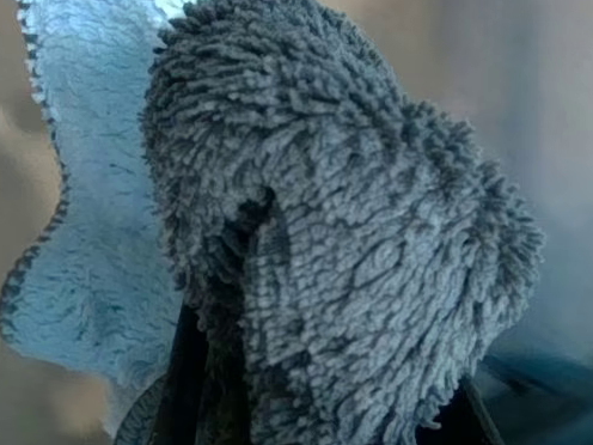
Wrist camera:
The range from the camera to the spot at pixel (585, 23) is 66.7 centimeters.
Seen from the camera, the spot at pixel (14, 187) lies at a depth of 49.4 centimeters.
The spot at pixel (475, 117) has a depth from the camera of 65.1 centimeters.
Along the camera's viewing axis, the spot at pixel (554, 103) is 68.4 centimeters out.
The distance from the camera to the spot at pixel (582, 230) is 76.8 centimeters.
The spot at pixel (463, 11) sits 60.5 centimeters from the camera.
